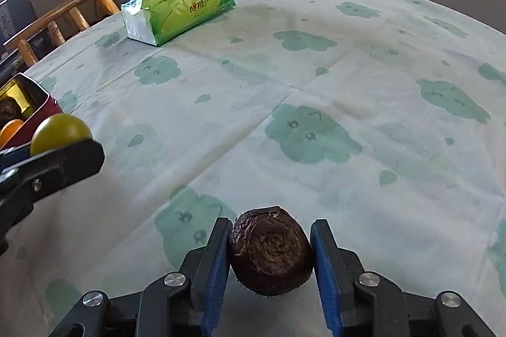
**Would lifting the green tomato at (57, 131) straight up in the picture leave it on the right side of the image?**
no

**With y measured upward from the image's bottom edge, is the y of the dark wrinkled fruit at (269, 249) greater than the y of the green tomato at (57, 131)?**
no

**Poking the dark wrinkled fruit at (269, 249) so it drifts toward the green tomato at (57, 131): left or right side, as the camera sees it?**
right

**Which of the green tomato at (57, 131) or the dark wrinkled fruit at (269, 249) has the larger y coordinate if y increases downward in the image?**
the dark wrinkled fruit

